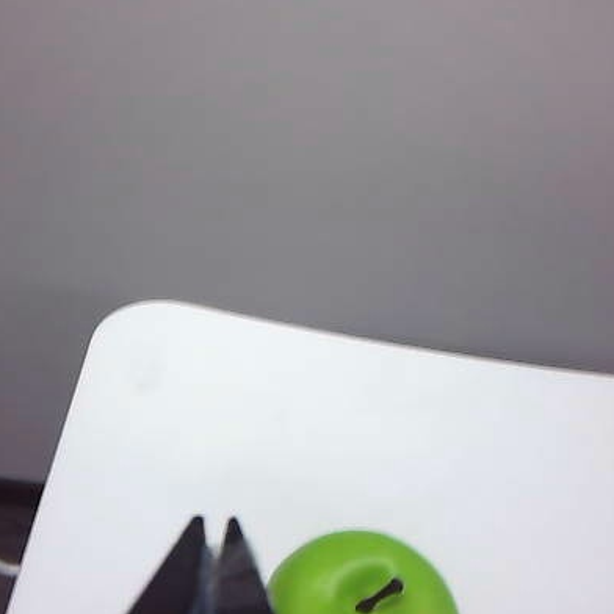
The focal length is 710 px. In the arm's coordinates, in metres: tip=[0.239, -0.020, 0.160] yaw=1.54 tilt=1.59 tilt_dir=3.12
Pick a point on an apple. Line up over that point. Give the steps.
Apple: at (367, 595)
Spot straight below the gripper: below the picture
Offset right in the picture: about 0.061 m
Offset up in the picture: about 0.111 m
Picture right, in the arm's axes = (cos(yaw), sin(yaw)) = (cos(1.54), sin(1.54)) = (0.031, 1.000)
Picture up, in the arm's axes = (-sin(yaw), cos(yaw)) = (-1.000, 0.031)
Move = offset right * picture right + offset up * picture up = 0.061 * (0.031, 1.000) + 0.111 * (-1.000, 0.031) = (-0.109, 0.064) m
Target = tip + move = (0.239, -0.020) + (-0.109, 0.064) = (0.130, 0.044) m
Length of the move = sqrt((-0.109)^2 + 0.064^2) = 0.126 m
Lined up before moving (within 0.02 m)? 0.126 >= 0.02, so no
